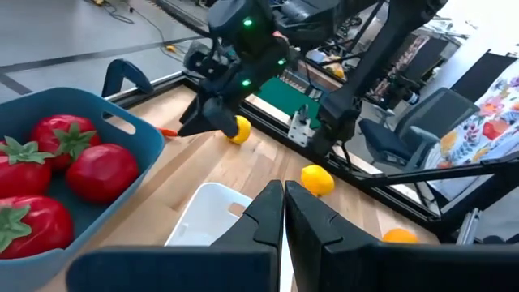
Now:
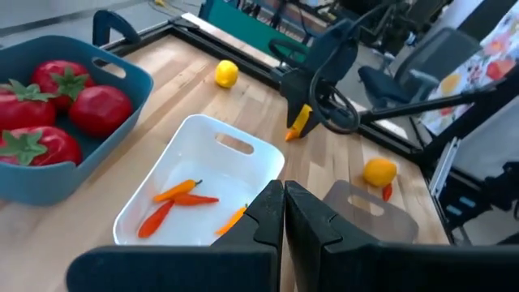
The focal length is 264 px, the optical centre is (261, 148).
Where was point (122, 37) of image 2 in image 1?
[135, 87]
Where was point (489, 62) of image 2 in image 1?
[484, 122]
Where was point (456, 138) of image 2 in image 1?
[477, 209]
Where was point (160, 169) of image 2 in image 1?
hidden
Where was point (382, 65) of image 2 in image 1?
[382, 119]
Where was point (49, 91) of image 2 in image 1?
[48, 150]
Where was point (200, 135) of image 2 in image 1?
[212, 204]
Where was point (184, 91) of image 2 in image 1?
[194, 146]
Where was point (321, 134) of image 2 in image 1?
[334, 196]
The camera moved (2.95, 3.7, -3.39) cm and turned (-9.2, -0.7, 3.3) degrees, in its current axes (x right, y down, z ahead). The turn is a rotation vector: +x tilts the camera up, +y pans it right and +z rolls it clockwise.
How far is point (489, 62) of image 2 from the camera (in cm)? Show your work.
Match in image 1: (484, 122)
Lens distortion: small
Without the rotation = (484, 122) rotated by (9.2, 0.7, -3.3) degrees = (494, 64)
Disparity in x = 494 − 489 = 5 px, too small to triangulate
Estimated depth ≈ 281.2 cm
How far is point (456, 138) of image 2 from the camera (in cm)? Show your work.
Match in image 1: (477, 209)
Lens distortion: small
Without the rotation = (477, 209) rotated by (9.2, 0.7, -3.3) degrees = (480, 154)
Disparity in x = 480 − 456 = 24 px
Pixels from centre = 480 − 261 = 219 px
Depth = (focal length × move right − pixels from centre × move ahead) ÷ disparity = (264 × 2.95 − 219 × (-3.39)) ÷ 24 = (778.8 − (-742.41)) ÷ 24 = 1521.21 ÷ 24 = 63.4 cm
